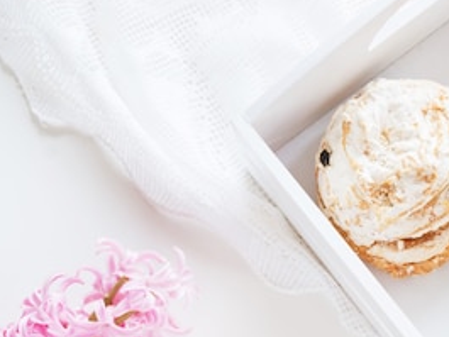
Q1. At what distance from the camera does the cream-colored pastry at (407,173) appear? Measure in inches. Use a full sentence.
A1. The estimated depth of the cream-colored pastry at (407,173) from the camera is 40.0 inches.

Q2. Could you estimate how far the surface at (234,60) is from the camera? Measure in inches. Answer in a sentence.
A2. The distance from the camera to the surface at (234,60) comes out to 43.0 inches.

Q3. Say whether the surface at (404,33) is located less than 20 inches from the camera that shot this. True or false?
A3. False

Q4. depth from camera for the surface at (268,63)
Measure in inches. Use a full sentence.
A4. Along the camera's viewing axis, the surface at (268,63) is 43.0 inches out.

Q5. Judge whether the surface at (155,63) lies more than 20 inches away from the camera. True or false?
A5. True

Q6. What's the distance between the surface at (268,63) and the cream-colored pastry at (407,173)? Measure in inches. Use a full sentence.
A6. The direct distance between the surface at (268,63) and the cream-colored pastry at (407,173) works out to 4.9 inches.

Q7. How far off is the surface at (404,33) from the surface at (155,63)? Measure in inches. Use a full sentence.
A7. The surface at (155,63) and the surface at (404,33) are 5.6 inches apart.

